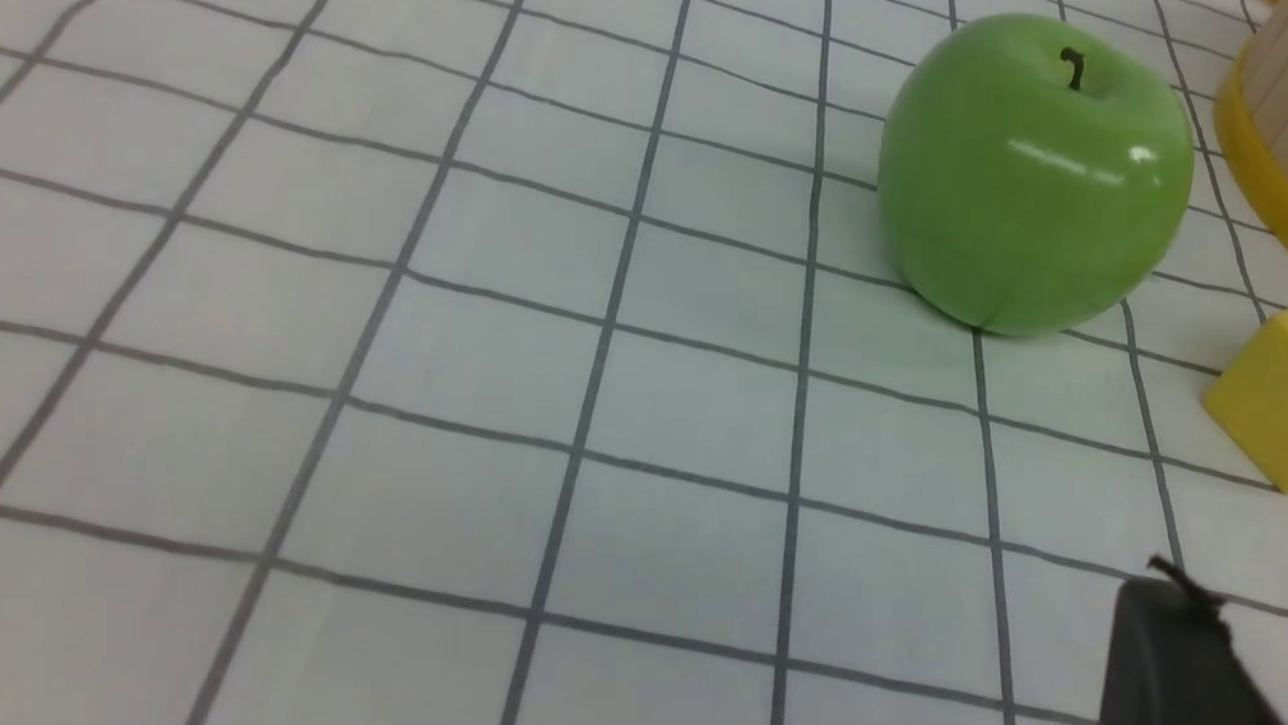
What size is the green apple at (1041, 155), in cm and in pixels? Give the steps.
Actual span ≈ 7.7 cm
Endpoints: (947, 313), (1108, 45)
Span in pixels = sqrt((1108 - 947)^2 + (313 - 45)^2) = 313 px
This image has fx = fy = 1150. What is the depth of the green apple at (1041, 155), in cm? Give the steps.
Depth = focal length * actual span / span in pixels = 1150 * 7.7 / 313 = 28.3 cm
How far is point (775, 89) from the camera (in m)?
0.358
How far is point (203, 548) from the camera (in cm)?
20.3
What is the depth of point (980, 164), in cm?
26.8
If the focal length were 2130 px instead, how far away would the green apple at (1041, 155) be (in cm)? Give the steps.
Depth = focal length * actual span / span in pixels = 2130 * 7.7 / 313 = 52.4 cm
